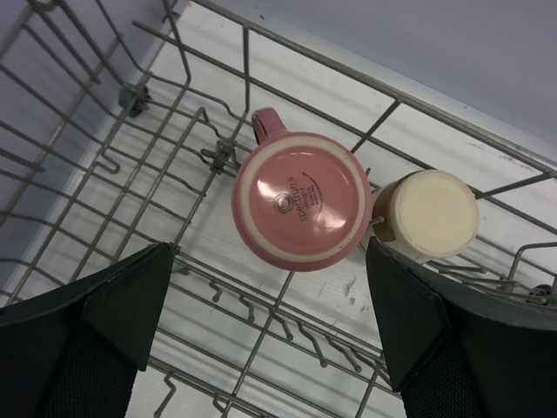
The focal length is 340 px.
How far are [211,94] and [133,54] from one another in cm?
8.7

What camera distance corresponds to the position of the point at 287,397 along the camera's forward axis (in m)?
0.328

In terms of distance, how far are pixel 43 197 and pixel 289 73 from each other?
0.279 metres

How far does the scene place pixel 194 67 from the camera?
1.259 ft

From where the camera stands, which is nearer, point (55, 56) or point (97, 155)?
point (55, 56)

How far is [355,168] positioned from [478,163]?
26.5 centimetres

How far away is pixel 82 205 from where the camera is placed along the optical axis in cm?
32.9

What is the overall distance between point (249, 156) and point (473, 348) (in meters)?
0.162

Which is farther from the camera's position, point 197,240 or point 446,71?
point 446,71

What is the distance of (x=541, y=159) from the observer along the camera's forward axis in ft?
1.315

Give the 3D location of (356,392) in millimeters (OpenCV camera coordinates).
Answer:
(72, 179, 333)

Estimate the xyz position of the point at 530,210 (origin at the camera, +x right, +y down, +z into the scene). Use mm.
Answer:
(285, -2, 388)

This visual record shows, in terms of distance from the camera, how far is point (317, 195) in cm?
20.6

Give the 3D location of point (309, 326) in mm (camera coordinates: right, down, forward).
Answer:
(25, 114, 334)

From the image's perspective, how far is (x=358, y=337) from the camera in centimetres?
34.3

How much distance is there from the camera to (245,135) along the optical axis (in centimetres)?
37.6

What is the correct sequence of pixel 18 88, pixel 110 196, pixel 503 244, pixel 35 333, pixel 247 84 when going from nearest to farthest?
1. pixel 35 333
2. pixel 18 88
3. pixel 247 84
4. pixel 110 196
5. pixel 503 244

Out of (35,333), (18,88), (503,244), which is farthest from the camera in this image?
(503,244)

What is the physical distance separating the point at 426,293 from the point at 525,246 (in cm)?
37.2

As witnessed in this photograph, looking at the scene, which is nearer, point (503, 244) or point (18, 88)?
point (18, 88)

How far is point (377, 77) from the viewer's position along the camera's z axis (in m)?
0.412

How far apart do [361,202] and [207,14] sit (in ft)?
1.072

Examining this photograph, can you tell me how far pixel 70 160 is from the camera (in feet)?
1.002
